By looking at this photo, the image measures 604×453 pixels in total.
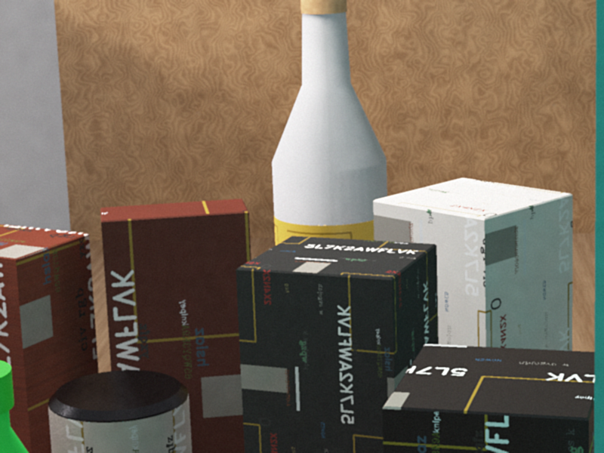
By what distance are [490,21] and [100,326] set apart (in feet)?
1.693

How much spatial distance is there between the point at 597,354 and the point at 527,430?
26.3 centimetres

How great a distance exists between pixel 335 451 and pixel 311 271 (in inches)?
3.27

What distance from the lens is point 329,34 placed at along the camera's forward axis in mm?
1008

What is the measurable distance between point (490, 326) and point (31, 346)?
26.9 centimetres

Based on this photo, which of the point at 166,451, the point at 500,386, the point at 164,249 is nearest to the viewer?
the point at 500,386

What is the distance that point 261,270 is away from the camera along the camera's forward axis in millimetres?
699

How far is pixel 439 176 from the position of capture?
160.6 cm

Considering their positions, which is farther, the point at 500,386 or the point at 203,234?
the point at 203,234

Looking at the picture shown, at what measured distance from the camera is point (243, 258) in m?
0.922

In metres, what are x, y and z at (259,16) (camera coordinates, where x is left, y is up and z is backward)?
(0.043, 0.213, -1.586)

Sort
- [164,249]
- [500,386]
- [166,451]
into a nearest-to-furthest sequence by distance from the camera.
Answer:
1. [500,386]
2. [166,451]
3. [164,249]

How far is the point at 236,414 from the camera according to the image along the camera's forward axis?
942mm

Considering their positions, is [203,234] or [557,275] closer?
[557,275]

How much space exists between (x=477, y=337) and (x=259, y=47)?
82.0cm

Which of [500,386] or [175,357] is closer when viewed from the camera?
[500,386]

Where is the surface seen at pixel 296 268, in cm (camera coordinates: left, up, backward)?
(0.3, -1.9, -69.9)

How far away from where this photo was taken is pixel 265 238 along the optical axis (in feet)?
5.371

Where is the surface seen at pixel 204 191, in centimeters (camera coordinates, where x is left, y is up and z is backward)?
(10.1, 3.7, -163.3)

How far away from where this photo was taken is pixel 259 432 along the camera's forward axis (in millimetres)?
718

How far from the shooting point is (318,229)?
3.325 ft

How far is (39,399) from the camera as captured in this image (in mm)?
914

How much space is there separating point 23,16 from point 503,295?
10.325ft
